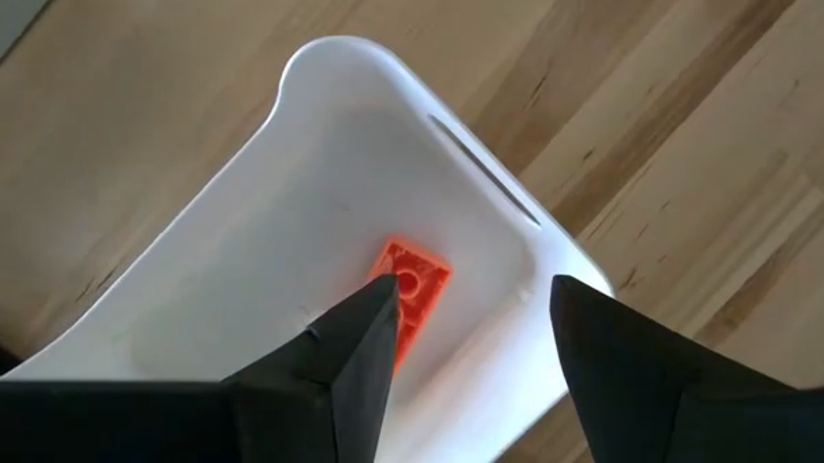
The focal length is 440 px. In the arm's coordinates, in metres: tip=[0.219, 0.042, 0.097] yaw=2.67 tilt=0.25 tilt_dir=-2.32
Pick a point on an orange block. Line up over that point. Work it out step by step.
Orange block: at (420, 270)
Spot straight below the gripper: (446, 233)
Offset right in the image ≈ -0.013 m
Offset up in the image ≈ -0.016 m
Image right, in the arm's axes = (cos(yaw), sin(yaw)) = (cos(2.67), sin(2.67)) = (-0.891, 0.454)
Image up, in the arm's axes = (-sin(yaw), cos(yaw)) = (-0.454, -0.891)
Move = offset right × image right + offset up × image up = -0.013 × (-0.891, 0.454) + (-0.016) × (-0.454, -0.891) = (0.019, 0.008) m
Goal = tip + move = (0.219, 0.042) + (0.019, 0.008) = (0.238, 0.050) m
Length of the move = √(0.019² + 0.008²) = 0.021 m
Lined up before moving (within 0.02 m)? 0.021 ≥ 0.02, so no
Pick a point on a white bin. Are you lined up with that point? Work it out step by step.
White bin: at (363, 167)
Spot straight below the gripper: (446, 233)
Offset right in the image ≈ -0.040 m
Offset up in the image ≈ 0.032 m
Image right, in the arm's axes = (cos(yaw), sin(yaw)) = (cos(2.67), sin(2.67)) = (-0.891, 0.454)
Image up, in the arm's axes = (-sin(yaw), cos(yaw)) = (-0.454, -0.891)
Move = offset right × image right + offset up × image up = -0.040 × (-0.891, 0.454) + 0.032 × (-0.454, -0.891) = (0.021, -0.047) m
Goal = tip + move = (0.219, 0.042) + (0.021, -0.047) = (0.240, -0.005) m
Length of the move = √(0.021² + (-0.047)²) = 0.051 m
Lined up (within 0.02 m)? 0.051 ≥ 0.02, so no
